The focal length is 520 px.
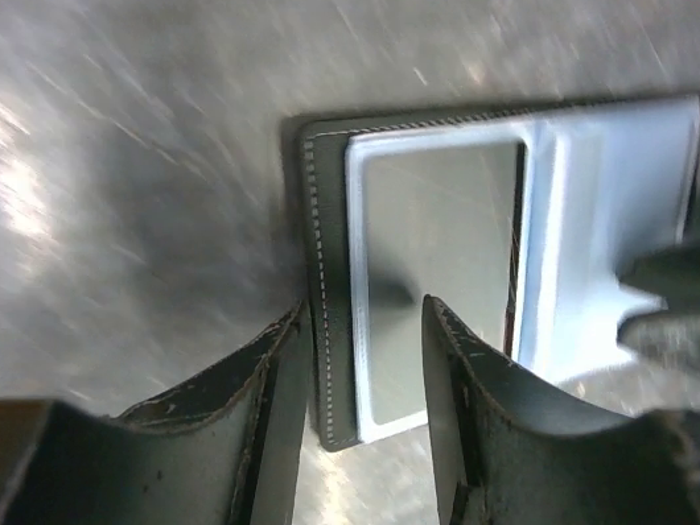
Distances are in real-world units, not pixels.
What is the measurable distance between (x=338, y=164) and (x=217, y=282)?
0.150 ft

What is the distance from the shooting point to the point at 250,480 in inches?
2.95

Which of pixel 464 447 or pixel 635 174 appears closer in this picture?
pixel 464 447

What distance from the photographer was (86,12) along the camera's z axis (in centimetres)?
11.1

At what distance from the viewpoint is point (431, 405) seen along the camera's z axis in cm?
12.4

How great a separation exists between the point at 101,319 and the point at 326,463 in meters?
0.088

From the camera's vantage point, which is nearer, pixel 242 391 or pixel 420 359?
pixel 242 391

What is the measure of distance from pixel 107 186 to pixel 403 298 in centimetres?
8.6

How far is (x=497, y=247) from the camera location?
0.164 m

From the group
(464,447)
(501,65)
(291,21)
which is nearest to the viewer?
(464,447)

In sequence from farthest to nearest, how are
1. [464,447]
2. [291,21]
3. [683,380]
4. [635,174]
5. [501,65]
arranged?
1. [683,380]
2. [635,174]
3. [501,65]
4. [291,21]
5. [464,447]

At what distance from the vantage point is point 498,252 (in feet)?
0.541

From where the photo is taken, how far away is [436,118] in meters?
0.146

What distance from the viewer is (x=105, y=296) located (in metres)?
0.132

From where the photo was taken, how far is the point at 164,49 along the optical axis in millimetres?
118

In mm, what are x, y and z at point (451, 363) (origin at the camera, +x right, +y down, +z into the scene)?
(19, 19, 97)

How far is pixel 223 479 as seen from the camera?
6.2cm

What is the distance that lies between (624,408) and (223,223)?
20.1 centimetres

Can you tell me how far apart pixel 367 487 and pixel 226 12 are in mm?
158

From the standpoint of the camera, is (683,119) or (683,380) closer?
(683,119)

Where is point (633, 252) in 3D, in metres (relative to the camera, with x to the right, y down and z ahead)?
(0.105, -0.004, 0.187)

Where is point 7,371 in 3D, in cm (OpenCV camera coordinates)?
(-8.3, 2.6, 12.9)

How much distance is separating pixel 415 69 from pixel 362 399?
0.101 metres
